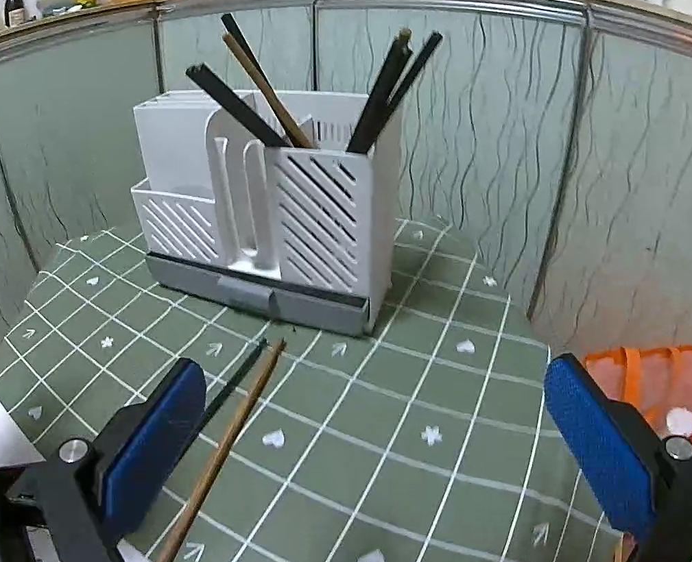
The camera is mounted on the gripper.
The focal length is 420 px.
The surface at 668,507 and the green checked cloth seen at 376,439: which of them is farther from the lens? The green checked cloth seen at 376,439
Need depth of the white slotted utensil holder seen at 267,214 from the camera. Roughly is fine. 33 centimeters
hey which is further back, the surface at 609,151 or the surface at 504,239 The surface at 504,239
What distance is the surface at 71,401 from the camera at? Roughly is fine. 29 centimeters
Does the camera see the surface at 534,461 from a shorter distance than the surface at 437,254? Yes
Estimate the camera's range to the surface at 177,21. Roughly is fine. 76 centimeters
Estimate the distance that separates the white slotted utensil holder seen at 267,214 and the green checked cloth seen at 376,439. Roughly is fine. 19 centimeters
